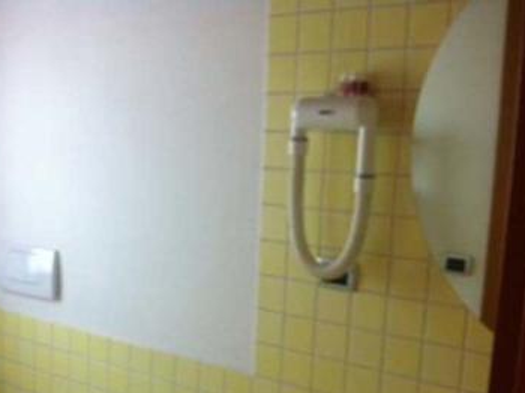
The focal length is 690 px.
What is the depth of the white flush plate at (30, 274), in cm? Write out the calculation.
Endpoints: (0, 277), (61, 277)
Physical span: about 24.0 cm
Apparent span = 61 - 0 = 61 px
Depth = focal length * physical span / apparent span = 690 * 24.0 / 61 = 271.5 cm
